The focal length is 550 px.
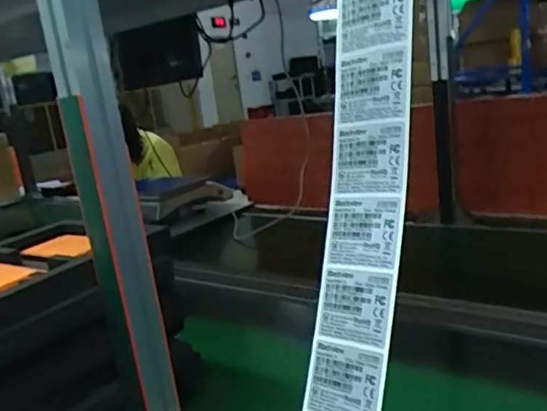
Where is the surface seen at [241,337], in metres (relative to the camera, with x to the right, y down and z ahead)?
(-0.053, 0.220, 0.911)

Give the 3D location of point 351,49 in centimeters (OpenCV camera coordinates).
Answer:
(4.1, -8.1, 28.9)

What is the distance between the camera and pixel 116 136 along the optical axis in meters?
0.561

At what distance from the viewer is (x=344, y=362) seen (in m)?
0.268

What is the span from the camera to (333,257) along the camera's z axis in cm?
28.7

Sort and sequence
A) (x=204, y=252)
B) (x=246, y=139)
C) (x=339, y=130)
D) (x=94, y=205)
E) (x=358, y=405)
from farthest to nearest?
1. (x=246, y=139)
2. (x=204, y=252)
3. (x=94, y=205)
4. (x=339, y=130)
5. (x=358, y=405)

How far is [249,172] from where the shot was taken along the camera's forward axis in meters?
2.067

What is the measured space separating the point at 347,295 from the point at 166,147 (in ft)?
7.262

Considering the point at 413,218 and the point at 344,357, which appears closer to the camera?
the point at 344,357

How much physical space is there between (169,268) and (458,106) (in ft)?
2.821

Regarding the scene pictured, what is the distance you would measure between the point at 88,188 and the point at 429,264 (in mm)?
990

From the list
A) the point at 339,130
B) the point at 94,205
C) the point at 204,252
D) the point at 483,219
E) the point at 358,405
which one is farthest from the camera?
the point at 204,252

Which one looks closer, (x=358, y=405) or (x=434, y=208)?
(x=358, y=405)

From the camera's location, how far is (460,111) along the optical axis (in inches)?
49.57

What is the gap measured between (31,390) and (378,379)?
1.388 feet

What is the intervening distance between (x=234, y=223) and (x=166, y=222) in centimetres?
19.2

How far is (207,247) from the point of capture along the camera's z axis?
5.005ft

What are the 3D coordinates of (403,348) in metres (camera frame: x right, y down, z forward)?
(0.356, 0.391, 1.506)

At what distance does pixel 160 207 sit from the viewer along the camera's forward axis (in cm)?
156.7

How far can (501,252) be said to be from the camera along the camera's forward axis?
1.326m

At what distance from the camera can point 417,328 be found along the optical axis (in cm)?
149.8

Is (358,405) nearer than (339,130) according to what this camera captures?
Yes
